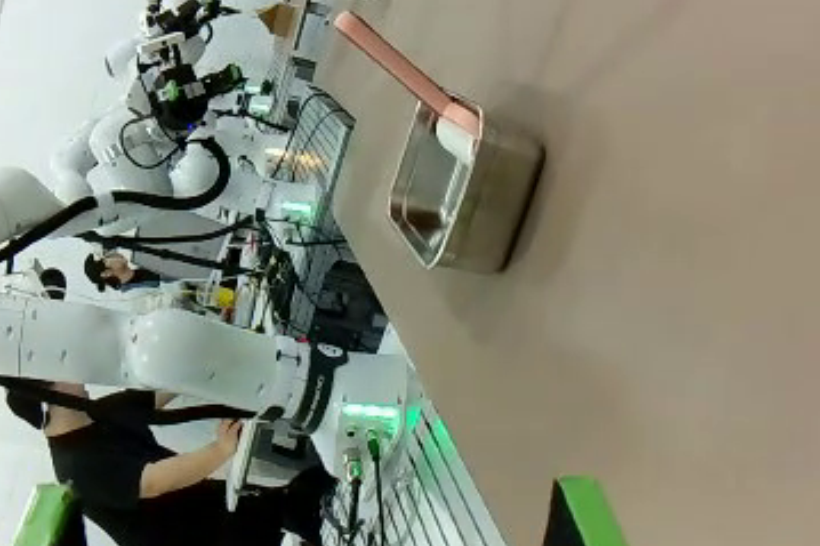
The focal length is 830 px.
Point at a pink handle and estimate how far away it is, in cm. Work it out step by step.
Pixel: (362, 35)
Opposite edges: (337, 16), (479, 131)
Apparent span = √((479 − 337)² + (131 − 16)²) = 183 px
Real span ≈ 13.9 cm
Depth = focal length × real span / apparent span = 830 × 13.9 / 183 = 63.0 cm
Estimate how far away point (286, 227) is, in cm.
235.1
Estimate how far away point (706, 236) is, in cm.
39.4
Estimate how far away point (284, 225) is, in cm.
236.8
